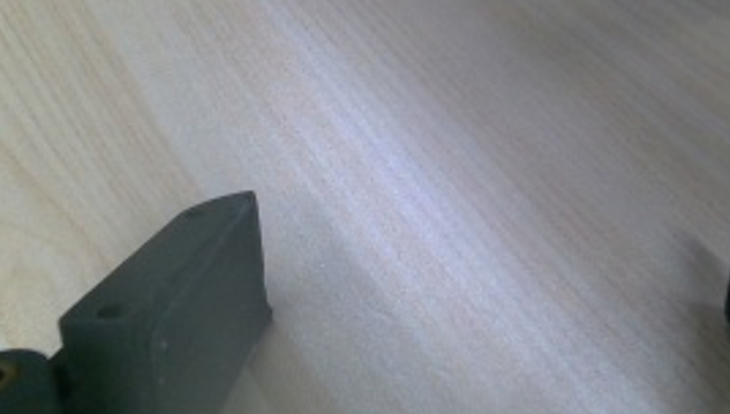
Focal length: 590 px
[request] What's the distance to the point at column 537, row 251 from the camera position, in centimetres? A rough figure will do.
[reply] 10 cm
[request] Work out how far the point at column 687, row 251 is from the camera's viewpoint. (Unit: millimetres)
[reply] 100 mm
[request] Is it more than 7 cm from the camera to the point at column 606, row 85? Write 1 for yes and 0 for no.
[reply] 1
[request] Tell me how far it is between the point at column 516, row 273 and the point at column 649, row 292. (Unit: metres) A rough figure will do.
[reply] 0.02 m
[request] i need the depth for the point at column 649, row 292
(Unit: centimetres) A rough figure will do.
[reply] 10 cm
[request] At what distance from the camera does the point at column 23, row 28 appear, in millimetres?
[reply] 146 mm
